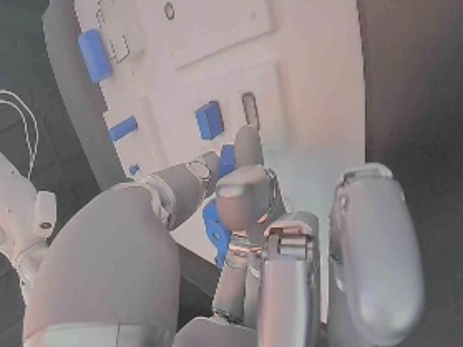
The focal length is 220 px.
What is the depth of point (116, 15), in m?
0.198
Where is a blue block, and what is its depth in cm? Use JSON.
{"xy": [92, 45], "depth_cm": 26.7}
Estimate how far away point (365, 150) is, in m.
0.121
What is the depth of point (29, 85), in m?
0.829
